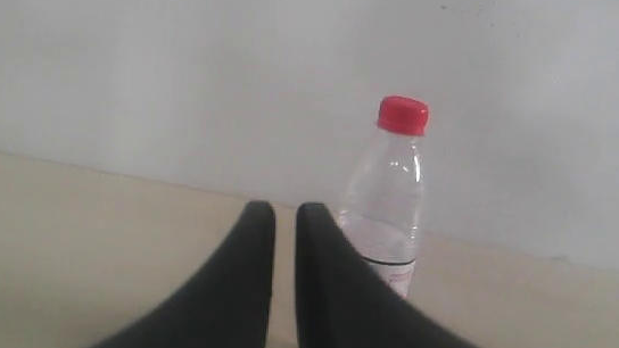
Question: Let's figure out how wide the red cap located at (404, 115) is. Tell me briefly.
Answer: In reality, the red cap located at (404, 115) is 33 millimetres wide.

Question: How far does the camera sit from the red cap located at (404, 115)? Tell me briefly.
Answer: In camera coordinates, the red cap located at (404, 115) has a depth of 379 millimetres.

